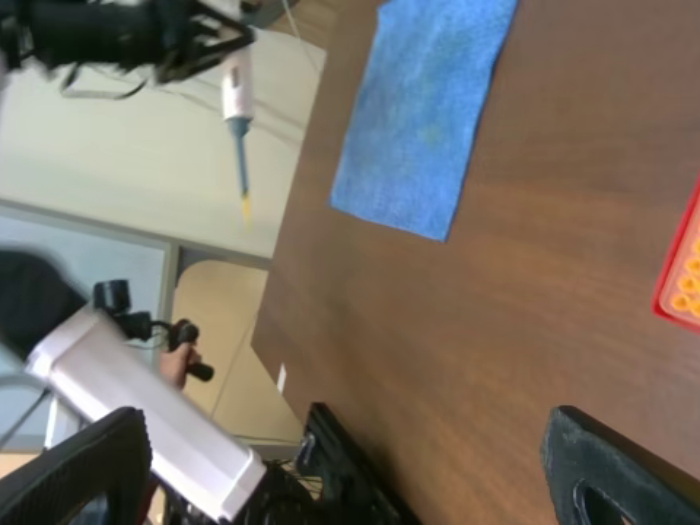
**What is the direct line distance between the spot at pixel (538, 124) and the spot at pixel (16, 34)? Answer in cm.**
45.6

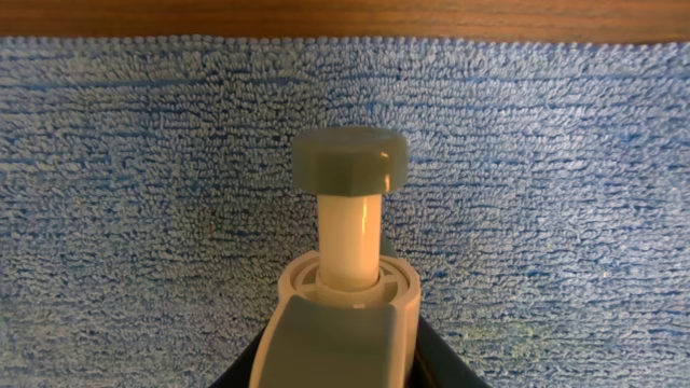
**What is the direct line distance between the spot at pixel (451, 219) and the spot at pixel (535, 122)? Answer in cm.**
3.5

